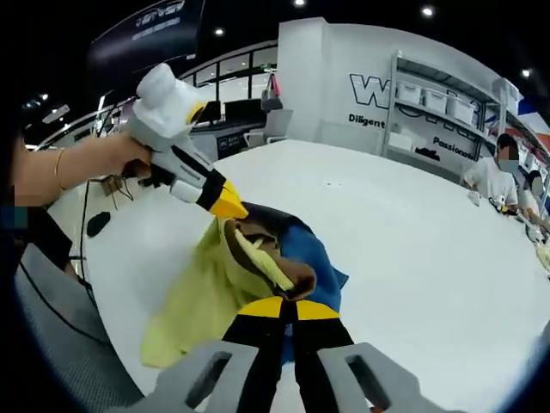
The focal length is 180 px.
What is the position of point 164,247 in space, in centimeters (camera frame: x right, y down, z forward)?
(-21.6, 5.7, 26.9)

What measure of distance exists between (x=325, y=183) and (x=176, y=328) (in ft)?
1.583

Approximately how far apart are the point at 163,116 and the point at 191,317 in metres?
0.215

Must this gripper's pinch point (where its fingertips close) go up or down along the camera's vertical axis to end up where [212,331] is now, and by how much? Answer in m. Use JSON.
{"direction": "down", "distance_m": 0.071}

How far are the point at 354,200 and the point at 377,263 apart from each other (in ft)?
0.695

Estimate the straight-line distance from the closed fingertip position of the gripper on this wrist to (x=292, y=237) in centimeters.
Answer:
10.5

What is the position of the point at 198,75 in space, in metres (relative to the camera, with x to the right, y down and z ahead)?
(-2.321, -3.735, 3.320)

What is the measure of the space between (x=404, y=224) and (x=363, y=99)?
8.098 ft

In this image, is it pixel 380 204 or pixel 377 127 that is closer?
pixel 380 204

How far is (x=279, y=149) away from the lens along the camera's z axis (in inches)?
34.31

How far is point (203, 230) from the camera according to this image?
315 millimetres

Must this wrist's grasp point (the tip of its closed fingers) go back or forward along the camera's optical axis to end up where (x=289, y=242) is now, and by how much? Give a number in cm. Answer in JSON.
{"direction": "forward", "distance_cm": 9.8}

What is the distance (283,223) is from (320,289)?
0.302 feet

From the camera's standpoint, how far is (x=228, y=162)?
0.671 m

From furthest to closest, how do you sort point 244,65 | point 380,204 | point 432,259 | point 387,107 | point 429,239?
1. point 244,65
2. point 387,107
3. point 380,204
4. point 429,239
5. point 432,259

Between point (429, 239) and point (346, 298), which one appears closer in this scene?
point (346, 298)

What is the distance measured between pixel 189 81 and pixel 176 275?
18.604ft

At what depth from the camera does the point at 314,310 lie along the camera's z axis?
8.9 centimetres

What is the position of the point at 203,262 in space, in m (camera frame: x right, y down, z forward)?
(-0.122, 0.070, 0.243)

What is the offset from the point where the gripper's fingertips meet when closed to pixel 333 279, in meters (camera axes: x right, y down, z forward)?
(0.044, 0.018, 0.068)

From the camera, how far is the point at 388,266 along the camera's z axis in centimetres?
24.8

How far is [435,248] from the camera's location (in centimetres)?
27.5

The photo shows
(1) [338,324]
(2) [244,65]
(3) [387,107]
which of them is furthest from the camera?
(2) [244,65]

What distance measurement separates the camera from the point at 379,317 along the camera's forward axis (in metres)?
0.176

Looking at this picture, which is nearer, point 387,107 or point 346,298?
point 346,298

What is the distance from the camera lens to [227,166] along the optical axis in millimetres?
626

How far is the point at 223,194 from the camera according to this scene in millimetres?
189
